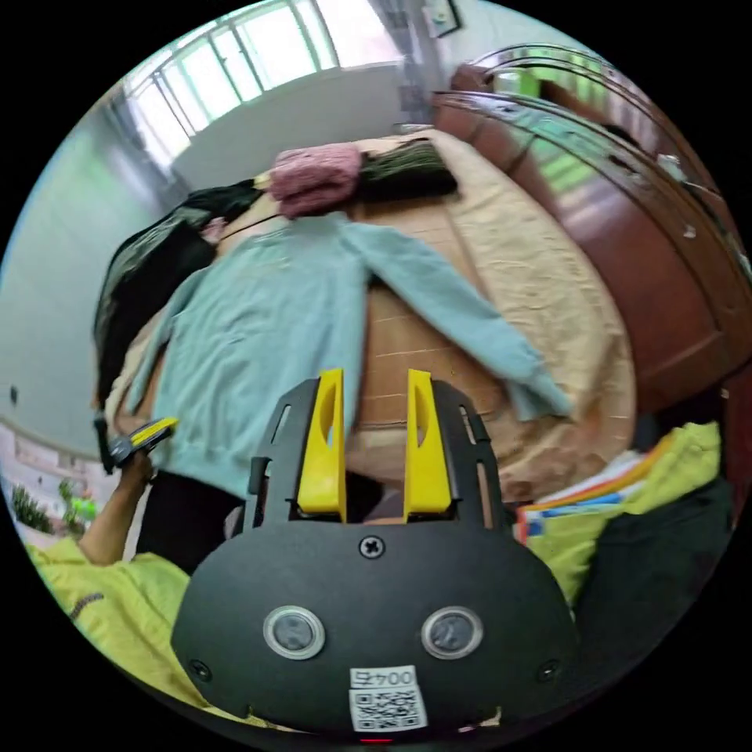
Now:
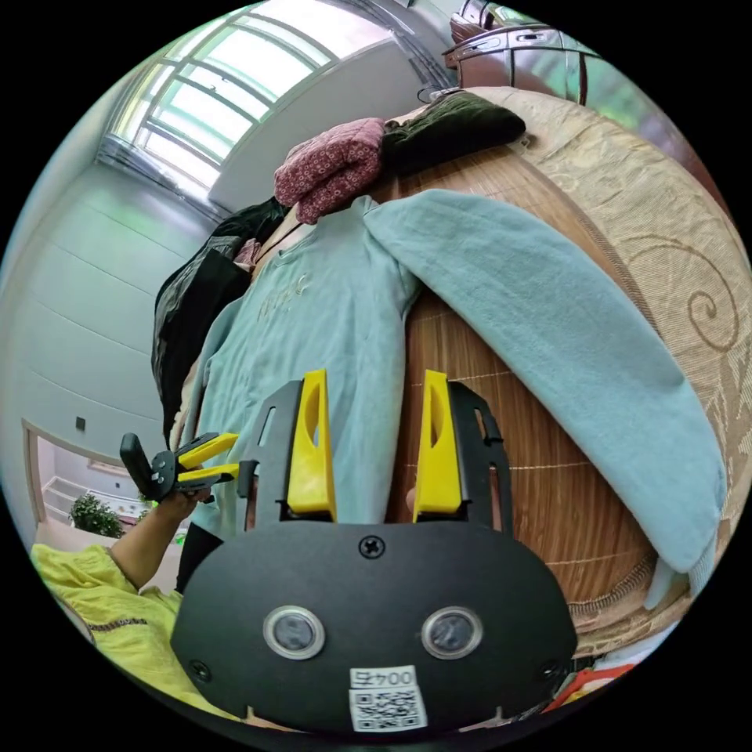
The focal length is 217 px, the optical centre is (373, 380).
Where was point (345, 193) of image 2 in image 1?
[322, 204]
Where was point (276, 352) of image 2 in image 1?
[262, 307]
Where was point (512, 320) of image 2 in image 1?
[419, 292]
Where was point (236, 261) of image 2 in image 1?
[202, 234]
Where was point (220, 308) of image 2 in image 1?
[186, 274]
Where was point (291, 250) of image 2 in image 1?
[267, 236]
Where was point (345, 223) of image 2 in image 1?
[321, 228]
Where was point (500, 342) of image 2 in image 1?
[414, 300]
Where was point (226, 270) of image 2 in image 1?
[192, 241]
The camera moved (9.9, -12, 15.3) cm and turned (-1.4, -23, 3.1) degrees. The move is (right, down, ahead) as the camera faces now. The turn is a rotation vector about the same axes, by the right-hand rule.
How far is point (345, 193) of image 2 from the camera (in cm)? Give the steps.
In image 1: (322, 204)
Lens distortion: too large to triangulate
Depth by eye ≈ 40.0 cm
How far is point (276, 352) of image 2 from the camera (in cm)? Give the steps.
In image 1: (262, 307)
Lens distortion: too large to triangulate
Depth by eye ≈ 35.9 cm
